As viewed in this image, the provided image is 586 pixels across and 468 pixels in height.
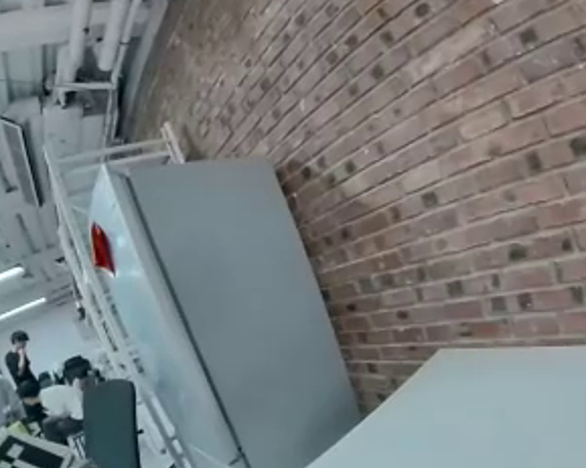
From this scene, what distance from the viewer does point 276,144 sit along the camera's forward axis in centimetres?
113.7

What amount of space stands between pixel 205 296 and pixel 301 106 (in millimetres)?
674

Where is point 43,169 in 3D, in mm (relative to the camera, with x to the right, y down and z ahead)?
(-1957, -659, 2090)

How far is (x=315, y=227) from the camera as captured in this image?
109.1 cm

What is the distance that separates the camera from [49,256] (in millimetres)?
3140

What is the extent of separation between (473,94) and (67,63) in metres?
1.870

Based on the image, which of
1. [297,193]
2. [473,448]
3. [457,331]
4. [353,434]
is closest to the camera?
[473,448]

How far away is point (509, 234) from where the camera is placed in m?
0.661

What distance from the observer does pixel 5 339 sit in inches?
100.77

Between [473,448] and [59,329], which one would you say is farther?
[59,329]

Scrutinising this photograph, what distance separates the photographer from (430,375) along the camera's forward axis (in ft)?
2.247

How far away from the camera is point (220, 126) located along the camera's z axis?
135.2 cm

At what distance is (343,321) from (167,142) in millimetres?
1230

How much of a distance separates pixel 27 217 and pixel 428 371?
12.794 feet

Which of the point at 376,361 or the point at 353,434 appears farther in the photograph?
the point at 376,361

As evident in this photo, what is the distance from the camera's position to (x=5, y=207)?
2.431 meters

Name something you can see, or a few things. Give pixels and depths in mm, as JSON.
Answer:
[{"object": "white cabinet", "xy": [199, 317], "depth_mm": 756}]

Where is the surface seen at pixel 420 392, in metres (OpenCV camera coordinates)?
(0.305, 0.340, 0.625)
